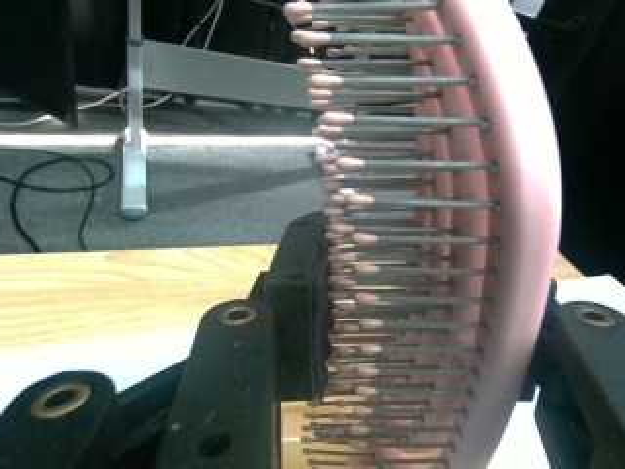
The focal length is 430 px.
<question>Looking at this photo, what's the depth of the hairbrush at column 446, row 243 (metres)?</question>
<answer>0.072m</answer>
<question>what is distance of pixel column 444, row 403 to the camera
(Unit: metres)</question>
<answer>0.079m</answer>
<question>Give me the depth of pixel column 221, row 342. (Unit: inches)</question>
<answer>2.7in</answer>
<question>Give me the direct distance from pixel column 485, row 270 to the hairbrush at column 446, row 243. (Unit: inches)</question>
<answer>0.3in</answer>
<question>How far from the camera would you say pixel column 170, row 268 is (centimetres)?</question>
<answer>32.8cm</answer>
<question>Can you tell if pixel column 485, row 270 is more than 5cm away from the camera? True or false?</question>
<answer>true</answer>
